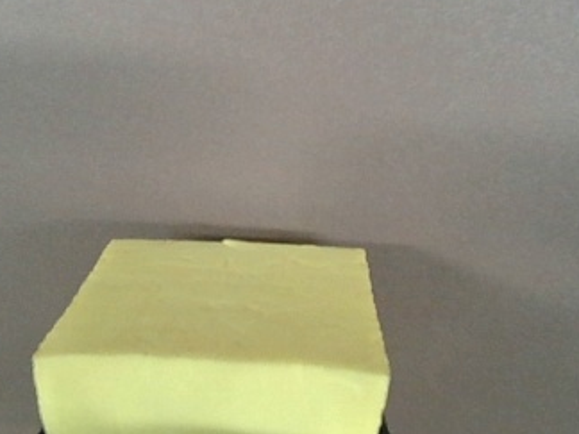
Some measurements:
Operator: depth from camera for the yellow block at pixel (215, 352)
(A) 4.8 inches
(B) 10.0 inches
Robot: A
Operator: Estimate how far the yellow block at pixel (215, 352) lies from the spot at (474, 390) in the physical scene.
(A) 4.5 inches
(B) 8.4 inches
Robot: A
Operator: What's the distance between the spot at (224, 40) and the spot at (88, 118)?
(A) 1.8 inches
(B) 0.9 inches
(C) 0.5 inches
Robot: A
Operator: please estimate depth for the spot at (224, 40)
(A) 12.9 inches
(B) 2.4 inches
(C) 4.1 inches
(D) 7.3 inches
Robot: D
